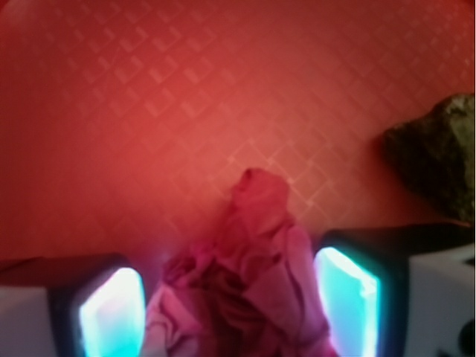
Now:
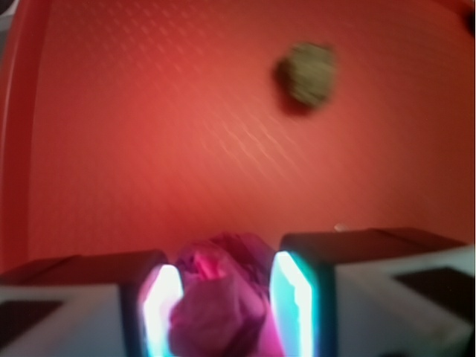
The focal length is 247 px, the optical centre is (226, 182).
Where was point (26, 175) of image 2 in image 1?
out of view
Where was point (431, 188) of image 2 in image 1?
out of view
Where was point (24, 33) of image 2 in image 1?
out of view
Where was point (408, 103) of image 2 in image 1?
out of view
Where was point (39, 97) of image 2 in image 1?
out of view
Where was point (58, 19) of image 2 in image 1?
out of view
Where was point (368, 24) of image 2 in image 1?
out of view
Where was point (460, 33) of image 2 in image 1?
out of view
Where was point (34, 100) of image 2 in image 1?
out of view
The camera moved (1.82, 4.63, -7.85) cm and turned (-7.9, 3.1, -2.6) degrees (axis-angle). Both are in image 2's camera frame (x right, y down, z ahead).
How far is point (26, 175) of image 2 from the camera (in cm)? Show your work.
In image 1: out of view, so can't triangulate
Depth by eye ~ 14.2 cm
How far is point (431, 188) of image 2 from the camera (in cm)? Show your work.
In image 1: out of view, so can't triangulate
Depth by eye ~ 15.7 cm
